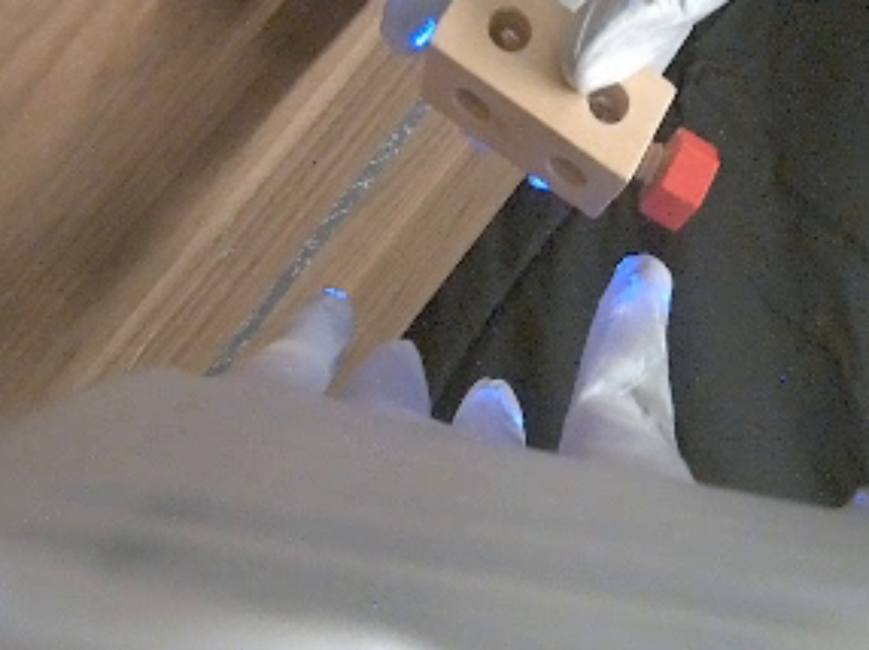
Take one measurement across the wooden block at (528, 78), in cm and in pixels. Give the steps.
Real size ~ 6.0 cm
Edges: (444, 17), (640, 160)
Apparent size = sqrt((640 - 444)**2 + (160 - 17)**2) = 243 px
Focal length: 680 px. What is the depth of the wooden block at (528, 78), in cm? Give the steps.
Distance from the camera = focal length * real size / apparent size = 680 * 6.0 / 243 = 16.8 cm
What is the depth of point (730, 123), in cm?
64.7
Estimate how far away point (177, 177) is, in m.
0.242
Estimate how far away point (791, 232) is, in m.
0.631
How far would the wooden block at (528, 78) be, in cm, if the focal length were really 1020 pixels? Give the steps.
Distance from the camera = focal length * real size / apparent size = 1020 * 6.0 / 243 = 25.2 cm
